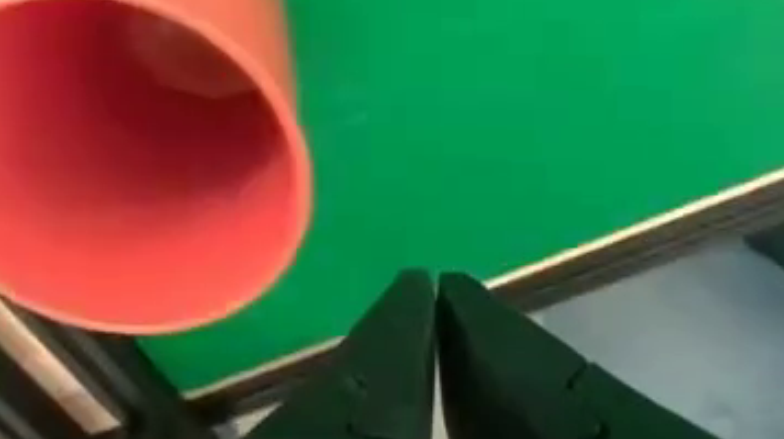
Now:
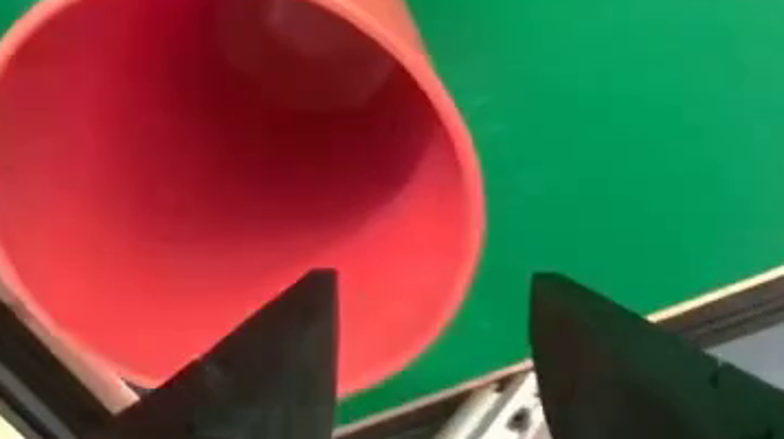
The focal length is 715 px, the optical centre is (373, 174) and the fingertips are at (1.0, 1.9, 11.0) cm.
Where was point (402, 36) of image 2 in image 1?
[262, 54]
